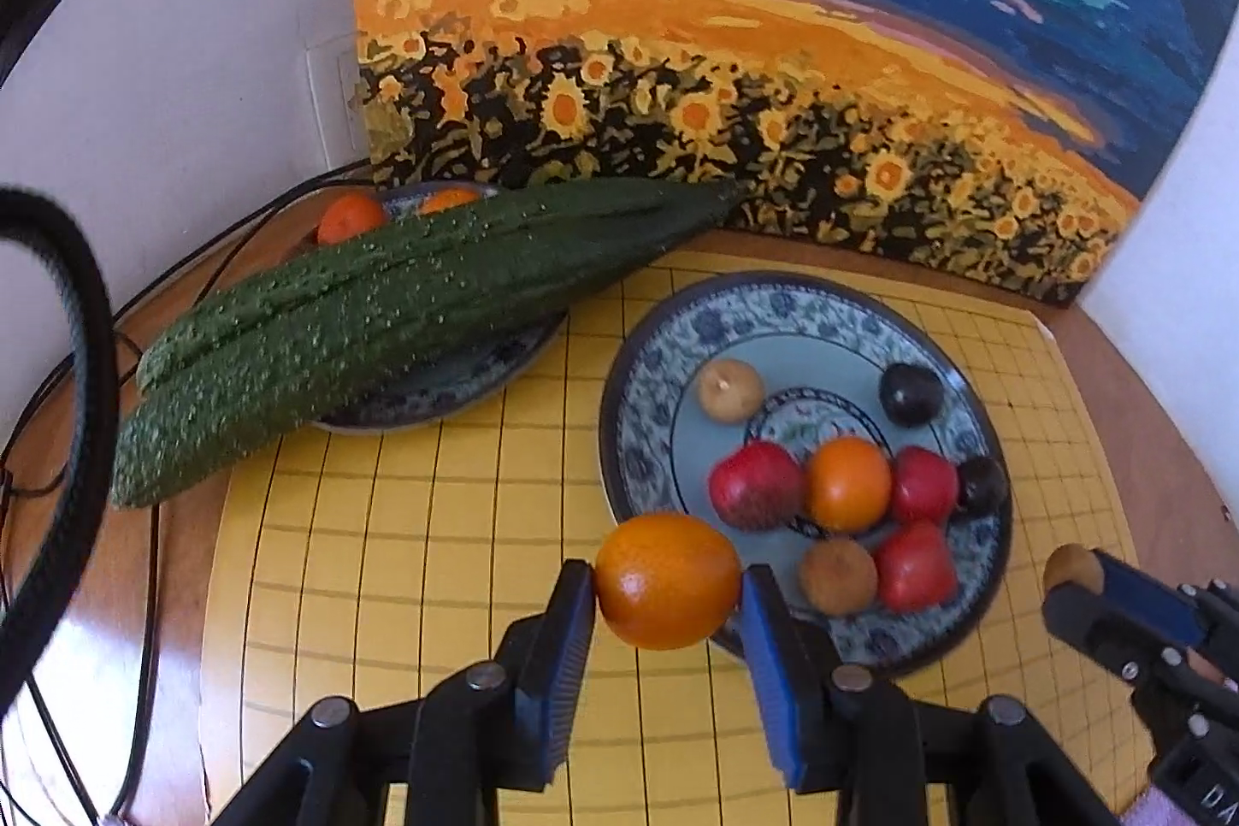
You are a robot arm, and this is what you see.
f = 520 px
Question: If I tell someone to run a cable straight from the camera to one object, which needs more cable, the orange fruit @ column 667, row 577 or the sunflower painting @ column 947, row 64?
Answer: the sunflower painting

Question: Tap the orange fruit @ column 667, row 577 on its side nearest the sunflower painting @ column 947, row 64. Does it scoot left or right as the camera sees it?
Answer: left

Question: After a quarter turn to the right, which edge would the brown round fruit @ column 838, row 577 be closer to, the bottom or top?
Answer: bottom

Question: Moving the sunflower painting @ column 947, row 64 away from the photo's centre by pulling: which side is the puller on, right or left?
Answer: right

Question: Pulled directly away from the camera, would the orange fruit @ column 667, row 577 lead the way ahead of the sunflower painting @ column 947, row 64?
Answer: no

